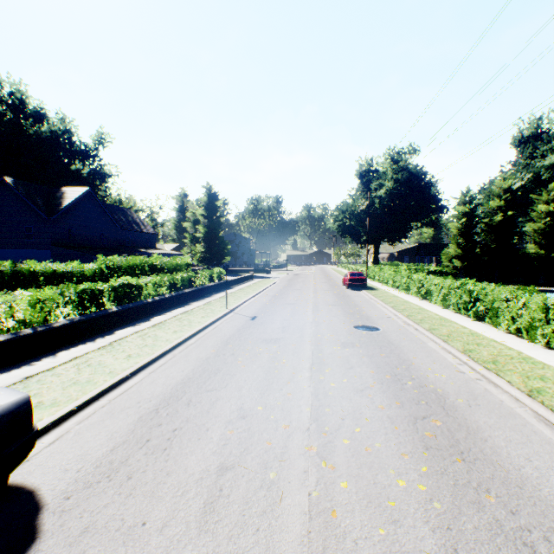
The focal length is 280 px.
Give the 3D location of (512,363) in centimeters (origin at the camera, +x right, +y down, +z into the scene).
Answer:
(652, 239, 769)

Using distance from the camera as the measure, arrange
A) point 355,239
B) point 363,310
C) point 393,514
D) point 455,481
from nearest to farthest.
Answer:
1. point 393,514
2. point 455,481
3. point 363,310
4. point 355,239

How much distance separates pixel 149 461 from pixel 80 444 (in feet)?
4.29

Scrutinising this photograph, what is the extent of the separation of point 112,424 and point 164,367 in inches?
100

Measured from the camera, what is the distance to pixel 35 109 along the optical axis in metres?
41.0

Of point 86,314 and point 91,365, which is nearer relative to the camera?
point 91,365

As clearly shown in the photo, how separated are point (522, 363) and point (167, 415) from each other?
9213 mm

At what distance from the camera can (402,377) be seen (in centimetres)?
690

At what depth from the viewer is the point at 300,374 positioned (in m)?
7.02

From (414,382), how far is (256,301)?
504 inches

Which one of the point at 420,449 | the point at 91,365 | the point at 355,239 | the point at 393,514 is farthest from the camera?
the point at 355,239

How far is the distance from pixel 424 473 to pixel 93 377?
685 centimetres

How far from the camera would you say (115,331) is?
10.4 meters

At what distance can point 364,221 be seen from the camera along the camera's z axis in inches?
2009

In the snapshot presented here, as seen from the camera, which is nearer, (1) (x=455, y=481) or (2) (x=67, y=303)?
(1) (x=455, y=481)

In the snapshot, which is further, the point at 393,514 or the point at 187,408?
the point at 187,408

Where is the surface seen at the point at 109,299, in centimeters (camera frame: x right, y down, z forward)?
(-710, 97, 1174)

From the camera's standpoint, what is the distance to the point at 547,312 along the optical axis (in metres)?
9.17

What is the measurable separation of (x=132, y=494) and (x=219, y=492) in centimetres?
108

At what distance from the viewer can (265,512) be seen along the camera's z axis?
3.20 m

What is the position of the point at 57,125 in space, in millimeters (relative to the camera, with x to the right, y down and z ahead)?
(-37802, -26022, 47719)

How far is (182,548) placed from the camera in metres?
2.80

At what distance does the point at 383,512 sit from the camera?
10.6ft
